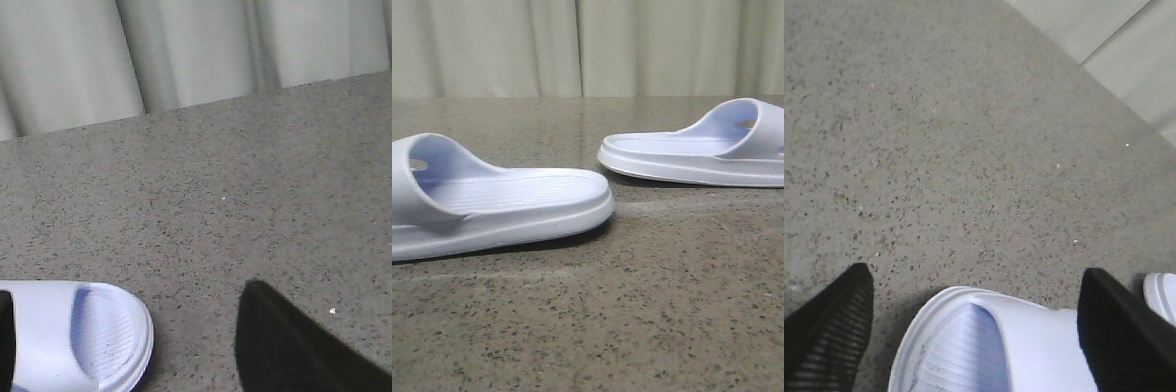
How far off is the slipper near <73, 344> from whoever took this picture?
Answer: 30.0cm.
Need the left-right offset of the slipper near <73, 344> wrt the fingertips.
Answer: Left 3.1cm.
